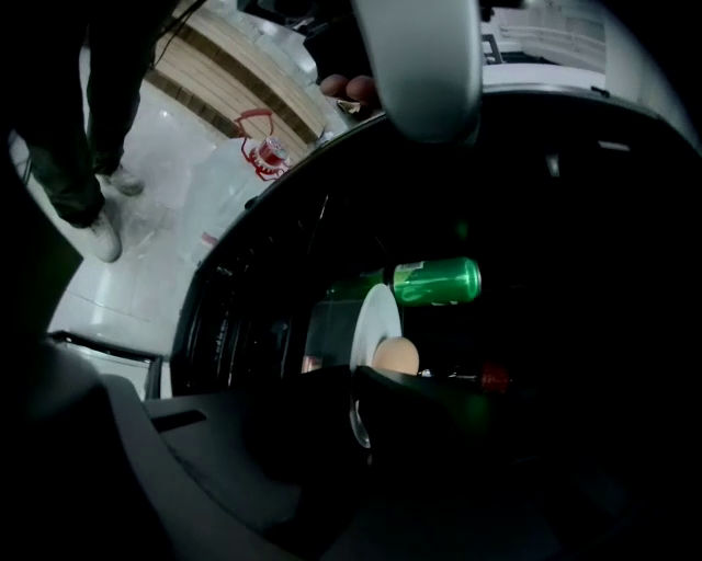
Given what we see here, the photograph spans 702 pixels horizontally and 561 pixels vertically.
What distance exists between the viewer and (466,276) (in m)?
0.191
